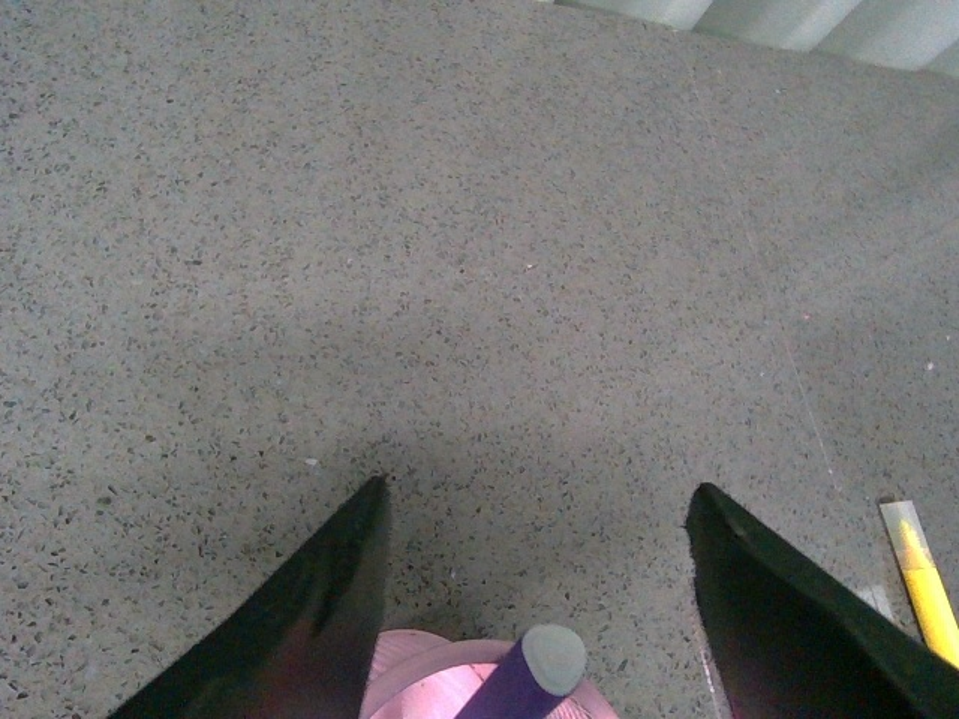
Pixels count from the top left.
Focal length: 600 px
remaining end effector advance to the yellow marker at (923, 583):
0.131 metres
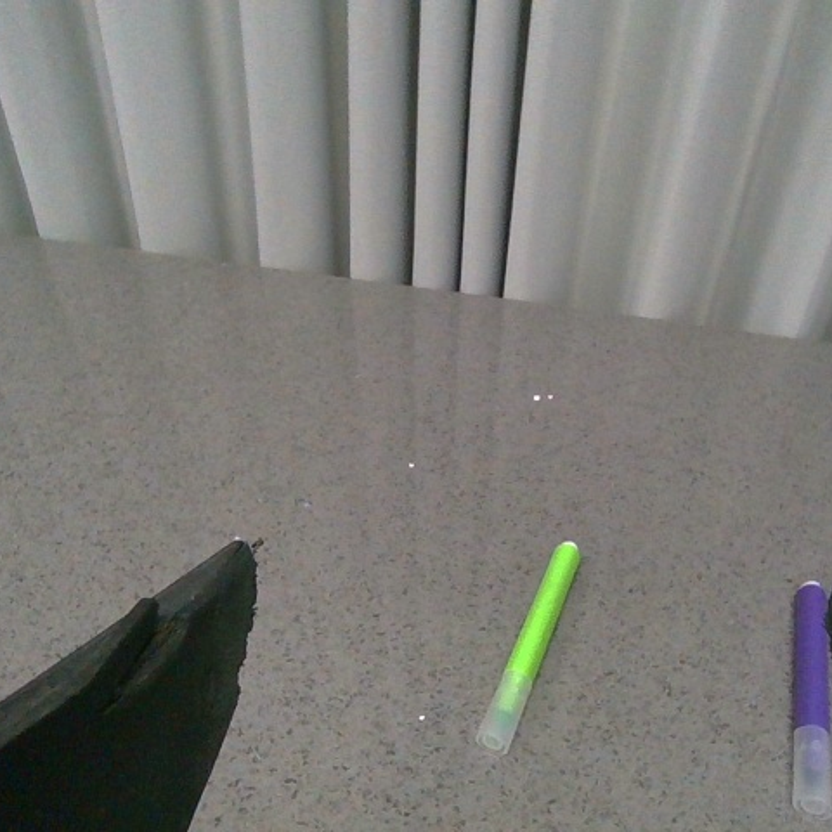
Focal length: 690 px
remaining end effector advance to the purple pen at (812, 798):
0.095 metres
